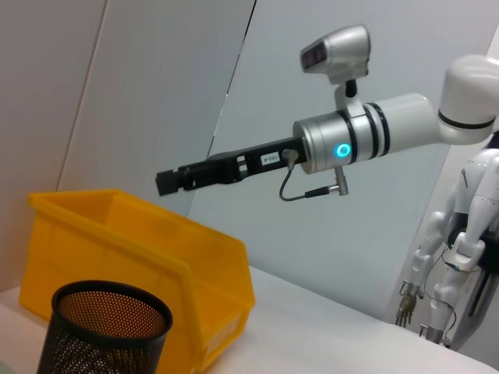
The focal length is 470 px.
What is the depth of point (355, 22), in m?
0.810
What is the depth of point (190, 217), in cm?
90.7
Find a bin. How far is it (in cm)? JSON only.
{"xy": [106, 235], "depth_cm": 43.7}
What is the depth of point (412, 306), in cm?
229.5
